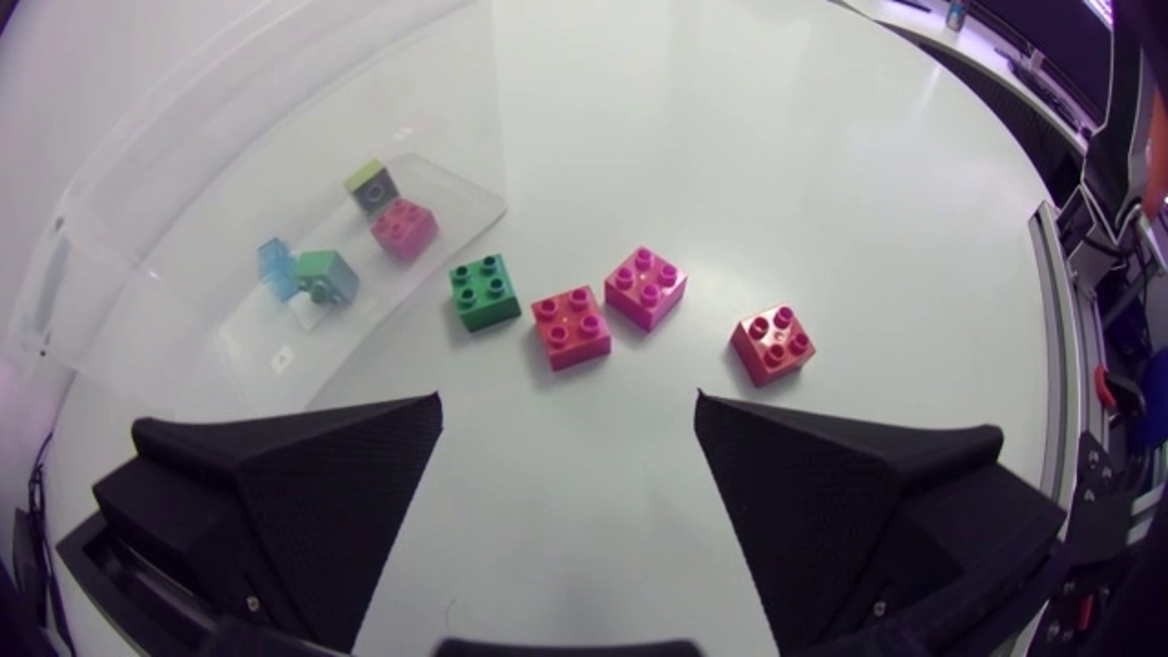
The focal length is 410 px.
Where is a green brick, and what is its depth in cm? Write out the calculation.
Pixel: (484, 294)
Endpoints: (472, 261), (492, 323)
Size in the image = √((492 − 472)² + (323 − 261)²) = 65 px
Actual size ≈ 3.7 cm
Depth = focal length × actual size / size in the image = 410 × 3.7 / 65 = 23.3 cm
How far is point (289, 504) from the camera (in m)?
0.05
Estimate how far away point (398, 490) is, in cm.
8.0
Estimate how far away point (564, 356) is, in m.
0.20
